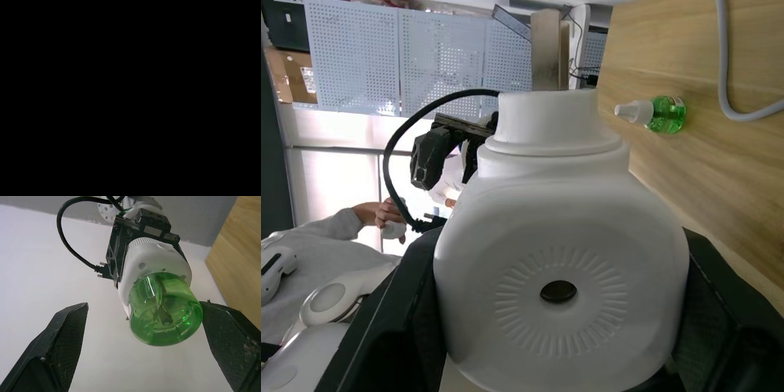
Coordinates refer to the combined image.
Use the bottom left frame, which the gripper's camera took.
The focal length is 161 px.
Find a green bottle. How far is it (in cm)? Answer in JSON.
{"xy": [165, 310], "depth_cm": 9.8}
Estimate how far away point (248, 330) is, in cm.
6.5
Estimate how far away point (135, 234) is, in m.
0.15
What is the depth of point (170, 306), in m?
0.10
